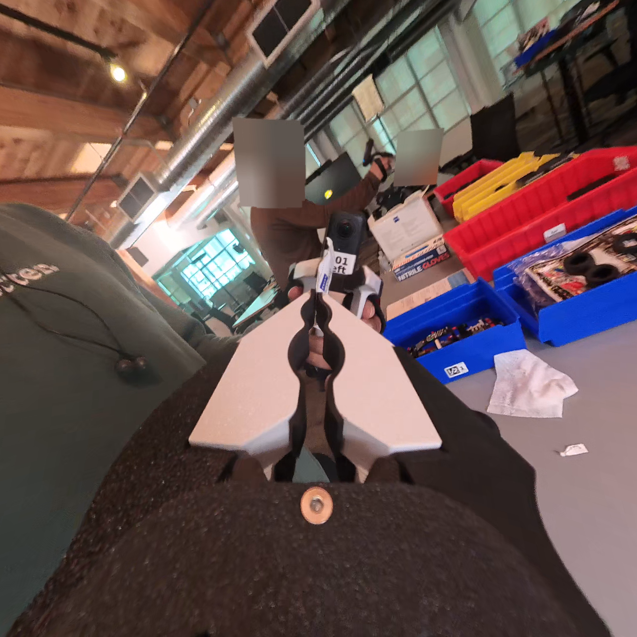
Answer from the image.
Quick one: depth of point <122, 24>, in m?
roughly 2.38 meters
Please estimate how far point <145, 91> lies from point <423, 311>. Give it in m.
roughly 3.25 meters
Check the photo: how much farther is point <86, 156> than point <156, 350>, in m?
roughly 3.15 meters
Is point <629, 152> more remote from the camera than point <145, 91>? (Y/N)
N
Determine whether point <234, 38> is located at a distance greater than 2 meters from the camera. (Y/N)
Y
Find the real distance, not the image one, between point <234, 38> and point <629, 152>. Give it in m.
roughly 4.29 meters
